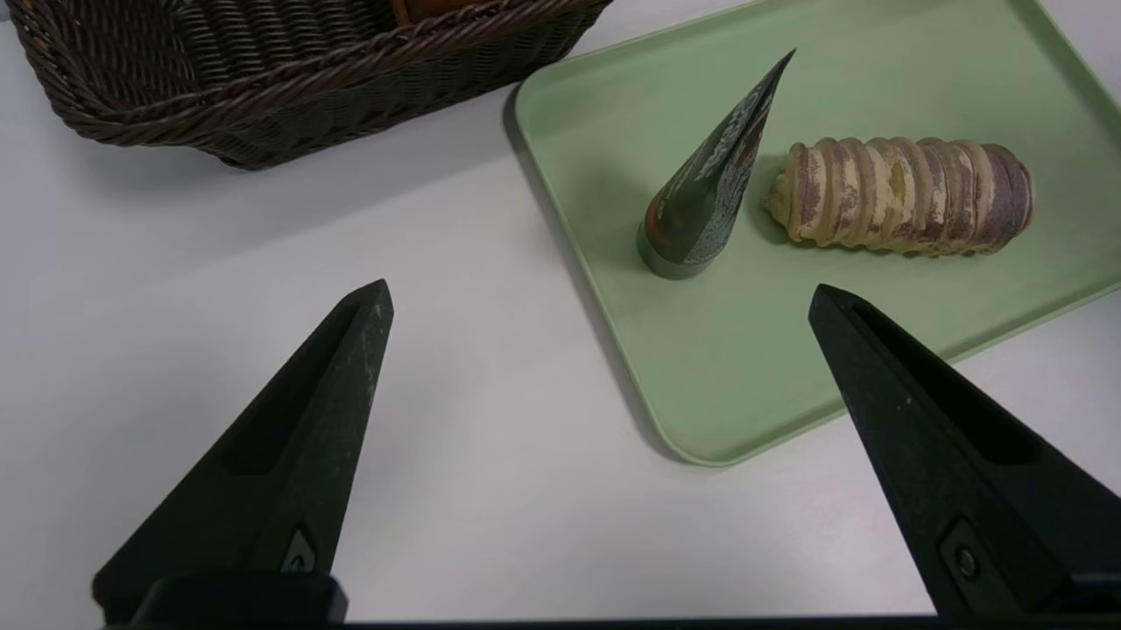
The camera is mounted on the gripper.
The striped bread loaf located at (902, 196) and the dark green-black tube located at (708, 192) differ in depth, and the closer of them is the dark green-black tube.
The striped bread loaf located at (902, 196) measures 67 mm across.
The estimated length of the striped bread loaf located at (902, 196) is 151 mm.
